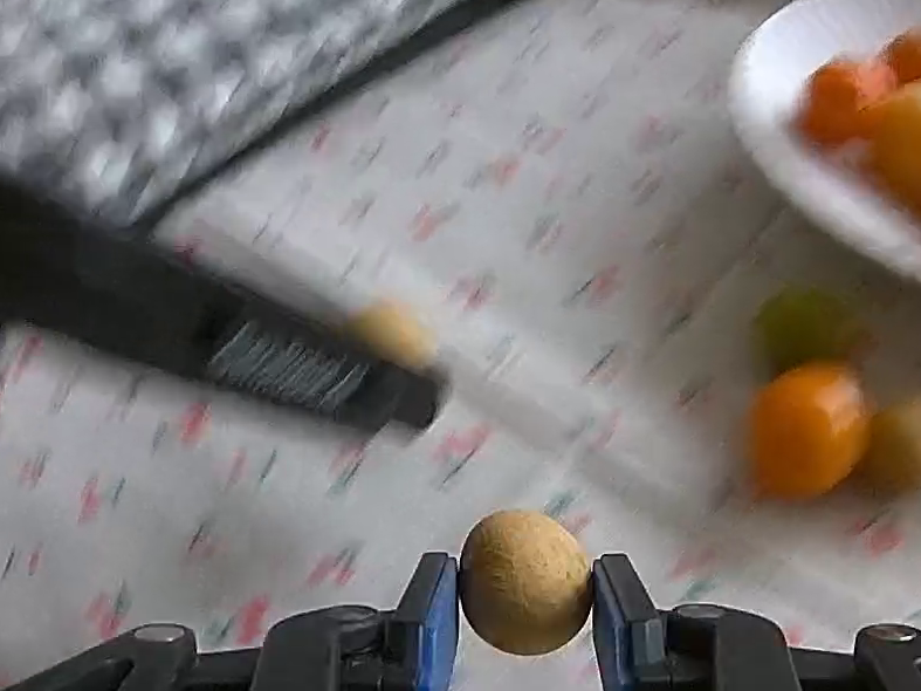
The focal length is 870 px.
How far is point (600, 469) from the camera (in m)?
0.243
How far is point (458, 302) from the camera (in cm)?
28.9
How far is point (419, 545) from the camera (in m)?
0.231
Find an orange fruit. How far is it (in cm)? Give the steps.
Pixel: (806, 416)
Endpoints: (809, 364), (809, 498)
Apparent size = 498 - 364 = 134 px
True size ≈ 3.6 cm
Depth = focal length × true size / apparent size = 870 × 3.6 / 134 = 23.4 cm
